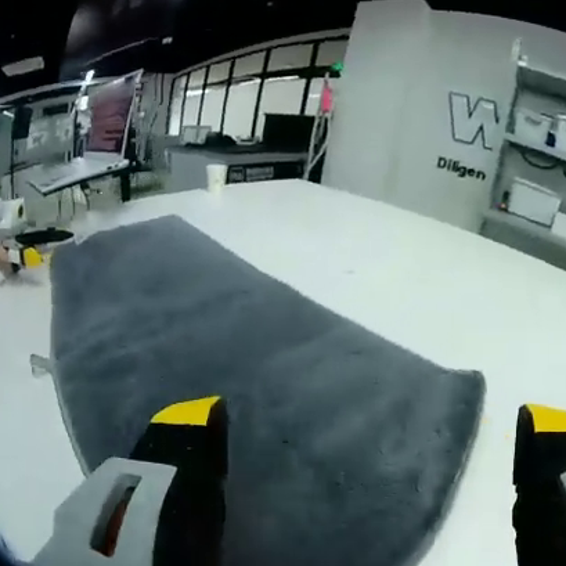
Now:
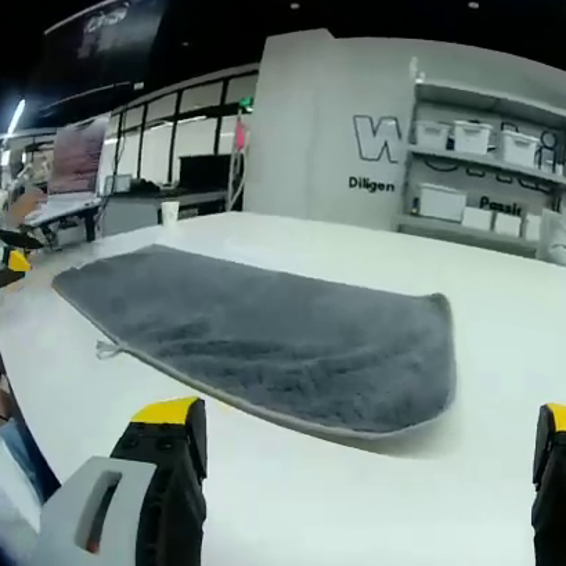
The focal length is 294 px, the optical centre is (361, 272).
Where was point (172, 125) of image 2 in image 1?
[259, 82]
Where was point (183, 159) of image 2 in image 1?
[268, 116]
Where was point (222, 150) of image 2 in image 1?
[308, 111]
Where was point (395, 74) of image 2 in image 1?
[496, 54]
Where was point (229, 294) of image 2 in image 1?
[202, 311]
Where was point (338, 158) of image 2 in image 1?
[428, 135]
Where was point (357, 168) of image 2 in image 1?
[448, 148]
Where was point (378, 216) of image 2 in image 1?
[463, 204]
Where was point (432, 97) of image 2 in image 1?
[536, 85]
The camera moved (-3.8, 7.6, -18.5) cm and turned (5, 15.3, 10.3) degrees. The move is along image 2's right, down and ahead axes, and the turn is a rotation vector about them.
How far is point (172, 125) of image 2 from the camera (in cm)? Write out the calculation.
Same point in image 1: (259, 82)
Lens distortion: too large to triangulate
Depth ≈ 362.2 cm
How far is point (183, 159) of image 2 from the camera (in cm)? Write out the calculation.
Same point in image 1: (268, 116)
Lens distortion: too large to triangulate
Depth ≈ 354.1 cm
